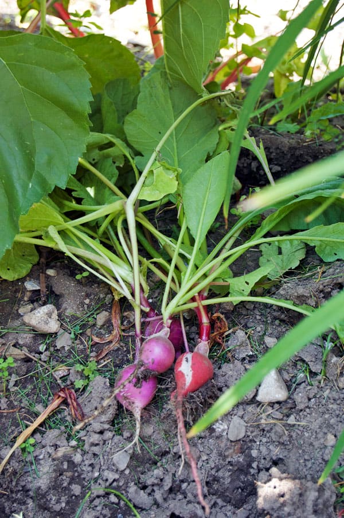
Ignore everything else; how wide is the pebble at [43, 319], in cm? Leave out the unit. 3.1
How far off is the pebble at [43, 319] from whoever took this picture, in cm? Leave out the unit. 64.2
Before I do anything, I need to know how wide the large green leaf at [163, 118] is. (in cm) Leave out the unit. 9.5
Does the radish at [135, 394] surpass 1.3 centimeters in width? Yes
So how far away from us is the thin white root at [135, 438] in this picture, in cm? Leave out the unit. 55.2
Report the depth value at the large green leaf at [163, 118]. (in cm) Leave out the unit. 70.2
